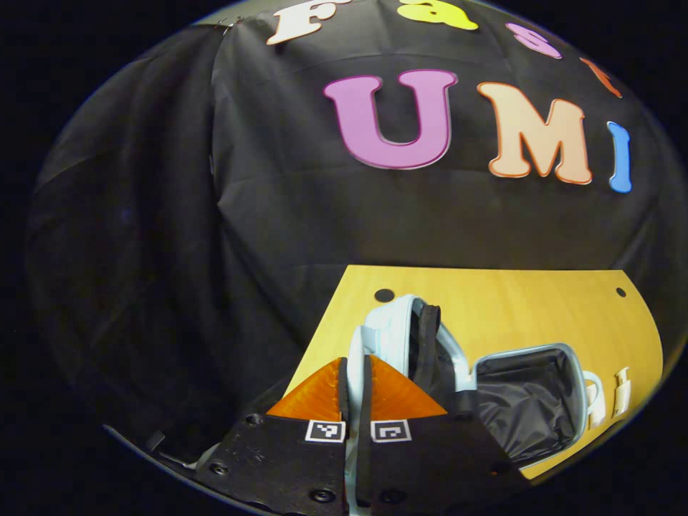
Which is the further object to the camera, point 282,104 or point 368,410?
point 282,104

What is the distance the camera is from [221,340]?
24.82 inches

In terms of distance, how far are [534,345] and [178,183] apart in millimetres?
1008

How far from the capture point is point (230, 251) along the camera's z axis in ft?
2.236

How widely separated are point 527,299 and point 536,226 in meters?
0.235

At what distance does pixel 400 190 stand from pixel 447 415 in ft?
1.877

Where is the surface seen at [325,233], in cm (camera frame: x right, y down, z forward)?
(-5.8, -8.8, 71.6)

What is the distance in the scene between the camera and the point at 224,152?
1.898 ft

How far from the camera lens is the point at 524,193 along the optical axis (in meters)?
0.438

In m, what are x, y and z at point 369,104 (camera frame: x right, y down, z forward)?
(0.053, -0.415, 0.427)

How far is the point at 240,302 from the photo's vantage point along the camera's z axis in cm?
70.8

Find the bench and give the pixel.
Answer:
[510,301]

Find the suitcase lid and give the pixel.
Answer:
[395, 330]

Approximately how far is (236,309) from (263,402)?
0.459 meters

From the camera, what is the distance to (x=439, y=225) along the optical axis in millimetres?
580

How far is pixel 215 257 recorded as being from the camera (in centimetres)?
63.5

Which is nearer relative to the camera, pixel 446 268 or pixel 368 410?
pixel 368 410

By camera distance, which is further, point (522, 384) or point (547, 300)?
point (547, 300)

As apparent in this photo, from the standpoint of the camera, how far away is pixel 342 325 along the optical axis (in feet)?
1.667
